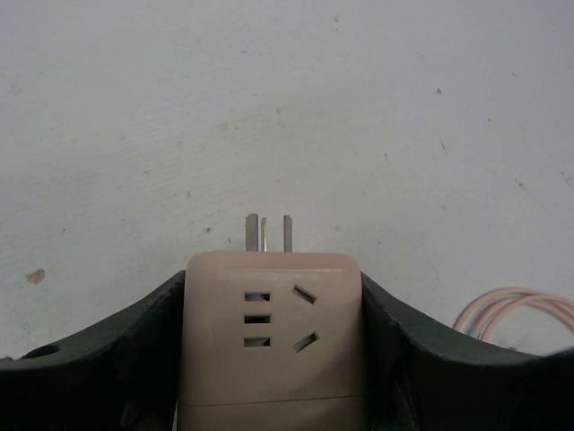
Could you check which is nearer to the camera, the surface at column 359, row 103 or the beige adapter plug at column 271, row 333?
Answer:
The beige adapter plug at column 271, row 333.
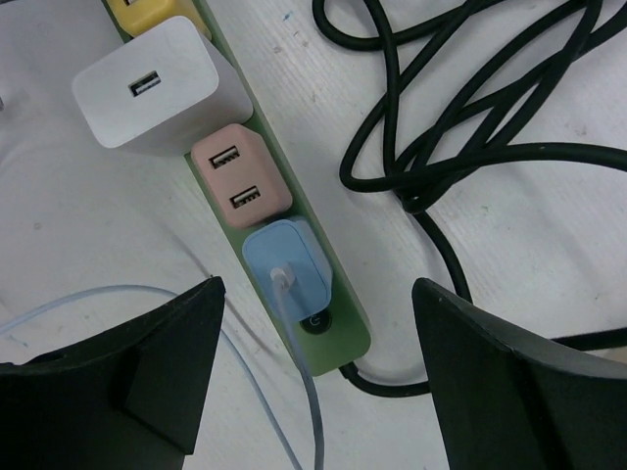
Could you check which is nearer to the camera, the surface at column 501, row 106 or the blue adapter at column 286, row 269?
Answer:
The blue adapter at column 286, row 269.
